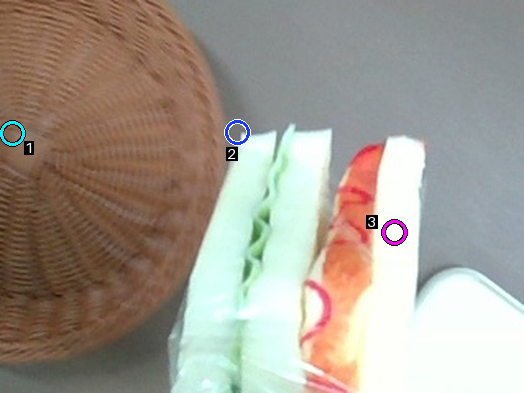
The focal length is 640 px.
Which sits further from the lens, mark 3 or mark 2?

Mark 2.

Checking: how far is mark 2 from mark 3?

395 mm.

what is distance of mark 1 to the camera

504 mm.

